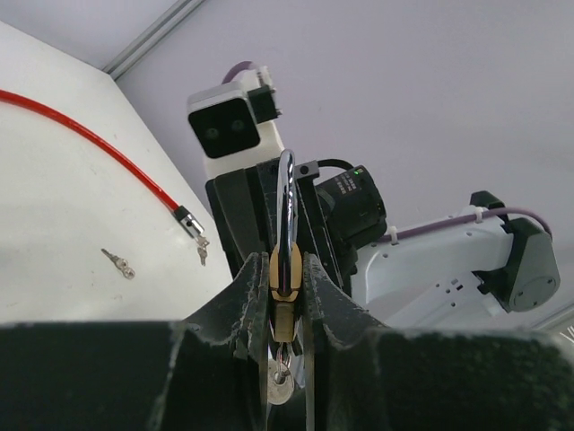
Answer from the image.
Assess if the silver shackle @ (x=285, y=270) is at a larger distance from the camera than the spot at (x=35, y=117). no
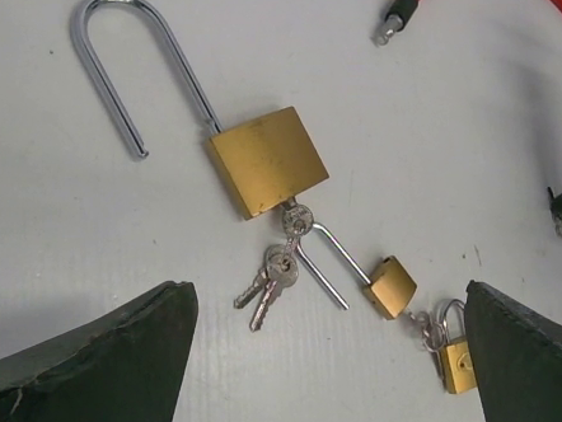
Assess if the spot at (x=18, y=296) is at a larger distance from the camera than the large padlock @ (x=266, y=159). no
